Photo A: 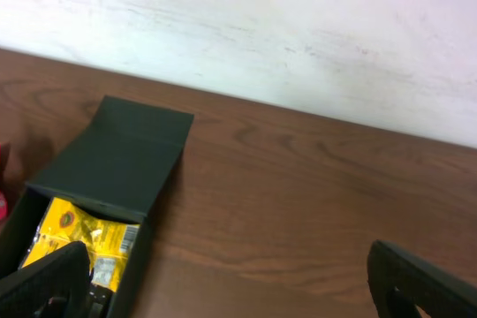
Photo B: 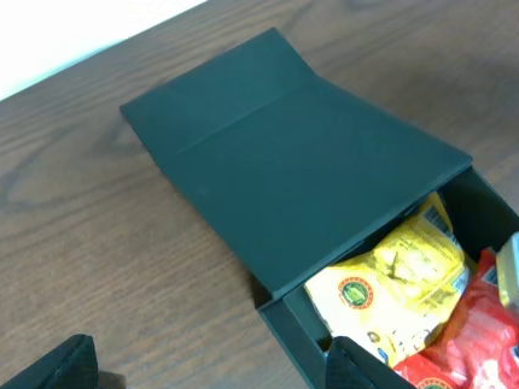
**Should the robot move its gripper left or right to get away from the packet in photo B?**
left

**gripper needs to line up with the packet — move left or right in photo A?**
left

